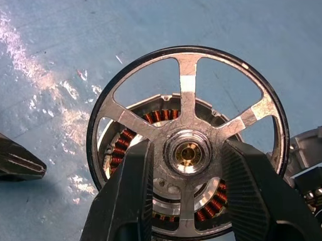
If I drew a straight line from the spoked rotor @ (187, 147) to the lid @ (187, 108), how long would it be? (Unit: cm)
1.6 centimetres

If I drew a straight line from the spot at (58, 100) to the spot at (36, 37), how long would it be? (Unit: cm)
6.7 centimetres

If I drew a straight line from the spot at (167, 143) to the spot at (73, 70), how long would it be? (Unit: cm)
14.3 centimetres

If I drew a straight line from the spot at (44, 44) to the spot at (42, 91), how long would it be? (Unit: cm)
4.7 centimetres

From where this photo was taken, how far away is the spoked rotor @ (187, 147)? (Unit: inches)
4.0 inches

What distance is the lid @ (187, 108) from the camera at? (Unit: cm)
9.9 centimetres

